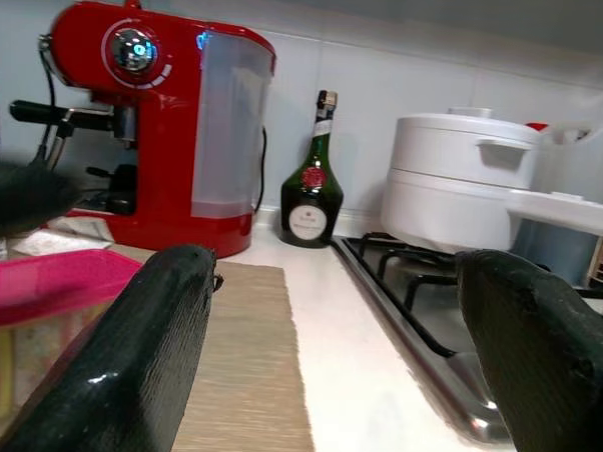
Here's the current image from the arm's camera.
(1) So how far away from us is point 455,148 in this picture?
Solution: 49.2 centimetres.
(2) Kindly provide the distance between point 455,148 and the box located at 45,283.
Solution: 44.4 centimetres.
(3) distance from camera to the box located at 45,283?
Solution: 21.3 centimetres.
